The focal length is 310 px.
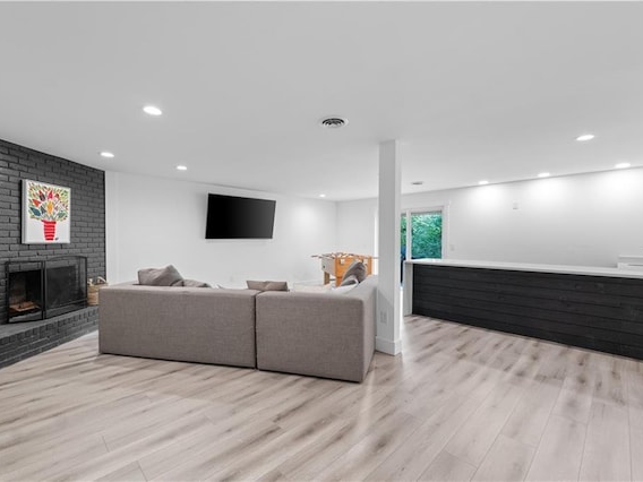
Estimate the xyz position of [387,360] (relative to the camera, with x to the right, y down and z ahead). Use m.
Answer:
(0.67, 1.21, 3.09)

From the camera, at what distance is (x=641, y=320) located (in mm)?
3060

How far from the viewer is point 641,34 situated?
154cm

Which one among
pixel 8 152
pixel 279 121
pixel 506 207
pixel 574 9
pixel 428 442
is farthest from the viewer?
pixel 506 207

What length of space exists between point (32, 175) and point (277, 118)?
314 centimetres

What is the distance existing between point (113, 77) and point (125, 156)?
2.33 m

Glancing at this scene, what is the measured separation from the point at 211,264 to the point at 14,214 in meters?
3.23

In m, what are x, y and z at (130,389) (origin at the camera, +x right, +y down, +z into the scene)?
(-1.55, 1.21, 2.49)

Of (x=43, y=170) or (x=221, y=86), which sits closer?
(x=221, y=86)

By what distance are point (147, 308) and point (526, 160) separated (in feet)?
16.1

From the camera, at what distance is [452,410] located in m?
2.18

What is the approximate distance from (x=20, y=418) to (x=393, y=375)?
110 inches

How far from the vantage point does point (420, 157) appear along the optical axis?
3922 mm

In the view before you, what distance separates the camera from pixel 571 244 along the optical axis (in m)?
4.99

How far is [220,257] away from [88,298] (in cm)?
249

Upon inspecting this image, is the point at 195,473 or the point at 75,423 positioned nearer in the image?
the point at 195,473

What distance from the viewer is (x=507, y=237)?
566 cm

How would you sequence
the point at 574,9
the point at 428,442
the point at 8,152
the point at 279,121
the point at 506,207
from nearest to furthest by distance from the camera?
the point at 574,9 → the point at 428,442 → the point at 279,121 → the point at 8,152 → the point at 506,207

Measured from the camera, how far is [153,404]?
89.7 inches

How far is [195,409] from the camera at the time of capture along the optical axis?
87.2 inches

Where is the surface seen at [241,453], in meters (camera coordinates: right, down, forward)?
(-0.46, 1.22, 1.76)

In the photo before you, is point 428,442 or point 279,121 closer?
point 428,442

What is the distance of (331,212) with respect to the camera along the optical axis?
8702 mm
